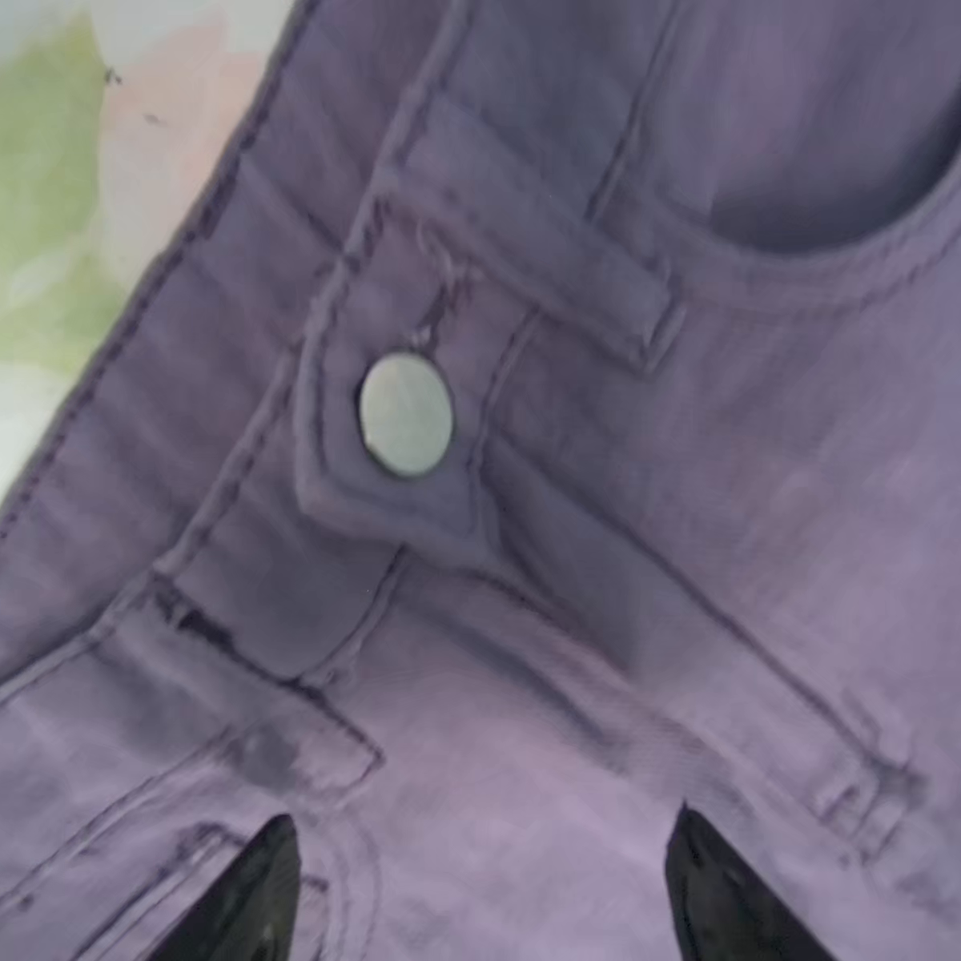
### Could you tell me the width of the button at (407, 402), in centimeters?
1.8

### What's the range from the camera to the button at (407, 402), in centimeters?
10.6

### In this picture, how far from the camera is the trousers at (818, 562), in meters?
0.130

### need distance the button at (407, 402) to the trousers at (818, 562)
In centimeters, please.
10.4

